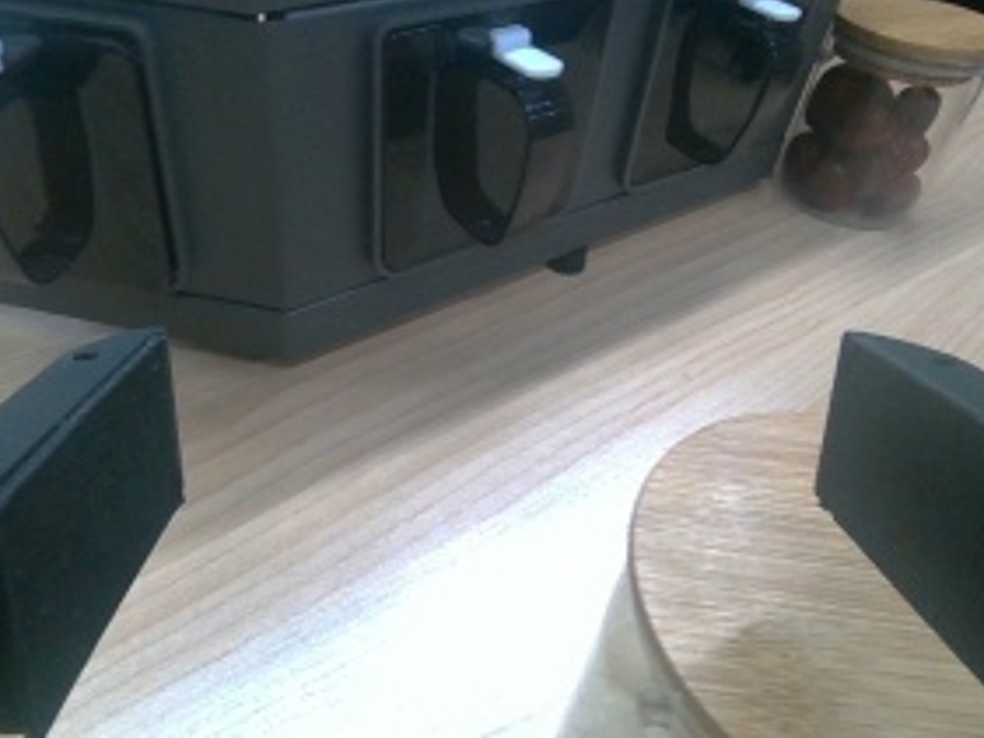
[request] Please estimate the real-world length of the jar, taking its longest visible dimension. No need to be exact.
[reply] About 3 in, I think.
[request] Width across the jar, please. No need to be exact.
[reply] That'd be about 2 in.
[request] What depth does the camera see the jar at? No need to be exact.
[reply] It's 9 in away.
